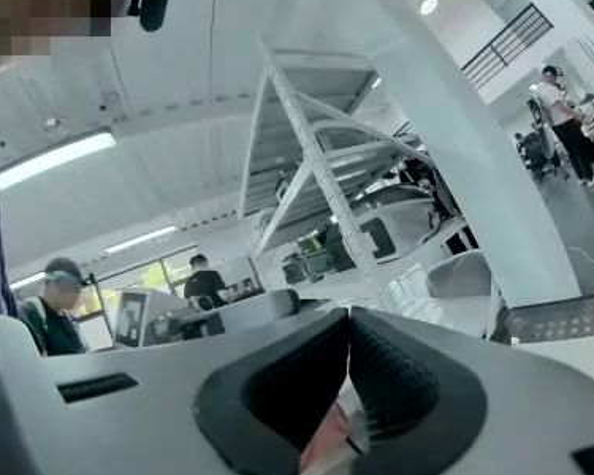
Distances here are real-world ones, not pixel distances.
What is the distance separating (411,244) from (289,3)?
166.9 cm

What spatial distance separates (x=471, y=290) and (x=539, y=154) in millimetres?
4879

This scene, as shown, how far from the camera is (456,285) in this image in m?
1.07

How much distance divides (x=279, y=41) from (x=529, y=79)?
18.552ft

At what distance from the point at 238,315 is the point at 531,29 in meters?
6.86

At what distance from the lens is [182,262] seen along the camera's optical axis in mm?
4970

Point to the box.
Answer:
[582,349]

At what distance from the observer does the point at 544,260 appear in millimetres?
523

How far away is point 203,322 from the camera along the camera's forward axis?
0.23 m

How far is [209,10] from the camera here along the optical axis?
1.14m

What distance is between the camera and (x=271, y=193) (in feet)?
6.84

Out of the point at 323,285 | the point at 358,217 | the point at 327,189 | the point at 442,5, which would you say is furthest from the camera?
the point at 442,5

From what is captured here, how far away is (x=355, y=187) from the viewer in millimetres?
1405

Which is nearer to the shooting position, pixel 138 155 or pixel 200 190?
pixel 138 155

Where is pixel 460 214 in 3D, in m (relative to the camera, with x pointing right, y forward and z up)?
(0.688, 0.864, 0.074)

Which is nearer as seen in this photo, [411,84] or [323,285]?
[411,84]

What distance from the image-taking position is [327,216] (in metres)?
1.88

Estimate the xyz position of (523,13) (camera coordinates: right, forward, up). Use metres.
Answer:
(4.601, 2.126, 4.591)
